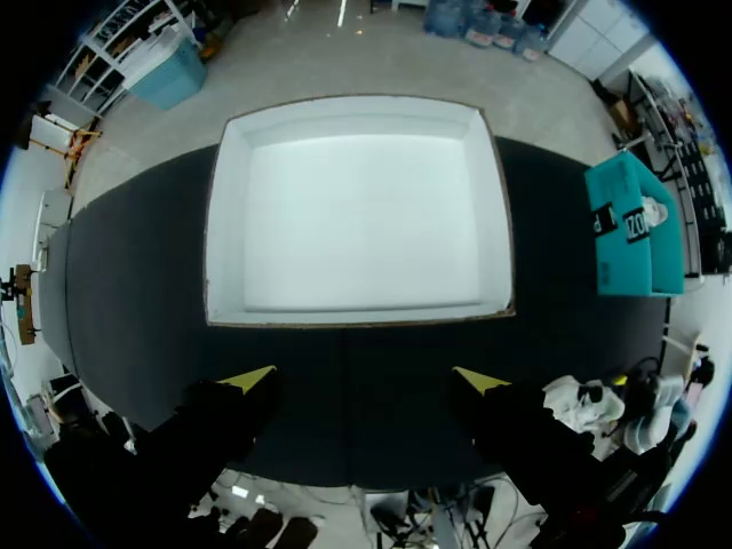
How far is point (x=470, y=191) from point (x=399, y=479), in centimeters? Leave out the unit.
54.2
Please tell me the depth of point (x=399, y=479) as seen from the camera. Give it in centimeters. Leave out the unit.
34.9
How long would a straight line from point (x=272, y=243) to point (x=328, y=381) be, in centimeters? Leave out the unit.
23.1
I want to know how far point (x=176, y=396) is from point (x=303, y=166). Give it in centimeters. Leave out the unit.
52.8
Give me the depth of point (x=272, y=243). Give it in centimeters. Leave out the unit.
34.9
